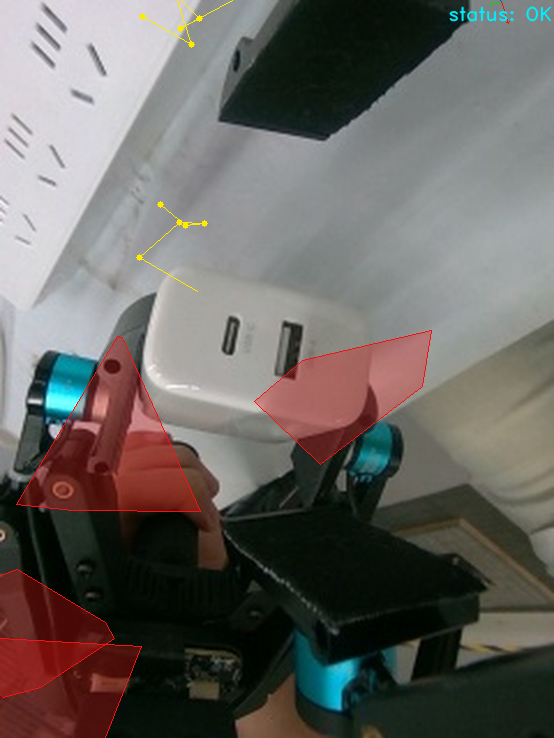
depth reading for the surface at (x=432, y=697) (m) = 0.057
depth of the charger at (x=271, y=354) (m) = 0.103
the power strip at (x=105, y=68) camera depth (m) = 0.134
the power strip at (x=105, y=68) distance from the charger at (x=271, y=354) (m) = 0.096
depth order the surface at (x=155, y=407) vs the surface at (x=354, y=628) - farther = surface at (x=155, y=407)
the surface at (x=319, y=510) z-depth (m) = 0.112
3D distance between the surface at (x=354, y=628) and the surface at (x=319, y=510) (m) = 0.044
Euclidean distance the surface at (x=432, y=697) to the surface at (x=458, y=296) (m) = 0.137
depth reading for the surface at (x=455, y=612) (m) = 0.074
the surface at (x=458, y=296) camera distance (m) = 0.172
